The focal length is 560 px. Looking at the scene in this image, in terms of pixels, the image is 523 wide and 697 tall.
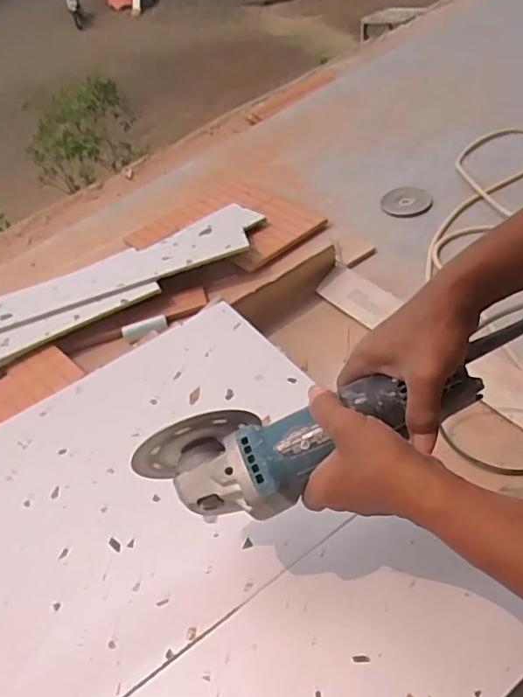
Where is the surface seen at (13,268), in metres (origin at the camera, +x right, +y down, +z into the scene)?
(-0.449, -0.143, 1.182)

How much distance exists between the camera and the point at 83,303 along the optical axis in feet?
3.220

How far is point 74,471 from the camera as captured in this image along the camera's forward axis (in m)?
0.664

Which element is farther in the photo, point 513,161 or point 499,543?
point 513,161

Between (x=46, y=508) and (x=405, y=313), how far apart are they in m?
0.448

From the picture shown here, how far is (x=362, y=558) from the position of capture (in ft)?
1.659

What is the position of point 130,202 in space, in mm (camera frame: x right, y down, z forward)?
(-264, -307, 1323)

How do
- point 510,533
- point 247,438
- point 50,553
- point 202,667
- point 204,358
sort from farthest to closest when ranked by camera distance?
point 204,358 > point 50,553 > point 202,667 > point 247,438 > point 510,533

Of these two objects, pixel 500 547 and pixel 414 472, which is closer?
pixel 500 547

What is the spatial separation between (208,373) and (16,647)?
346 millimetres

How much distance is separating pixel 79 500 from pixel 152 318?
39.6cm

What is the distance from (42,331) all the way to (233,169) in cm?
59.6

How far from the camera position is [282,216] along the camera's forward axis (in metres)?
1.121

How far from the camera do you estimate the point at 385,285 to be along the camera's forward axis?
3.048ft

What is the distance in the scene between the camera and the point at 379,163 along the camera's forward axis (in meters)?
1.248

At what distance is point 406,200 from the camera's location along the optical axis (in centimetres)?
110.9

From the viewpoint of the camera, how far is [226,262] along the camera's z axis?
3.320 feet

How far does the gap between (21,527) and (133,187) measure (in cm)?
97.5

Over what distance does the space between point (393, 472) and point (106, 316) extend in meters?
0.700

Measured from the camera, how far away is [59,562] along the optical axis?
58.4 cm

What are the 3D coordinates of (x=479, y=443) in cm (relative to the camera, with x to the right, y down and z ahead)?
(27.7, 12.0, 66.7)

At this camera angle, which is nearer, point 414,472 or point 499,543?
point 499,543

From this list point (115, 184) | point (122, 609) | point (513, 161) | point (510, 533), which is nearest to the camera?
point (510, 533)
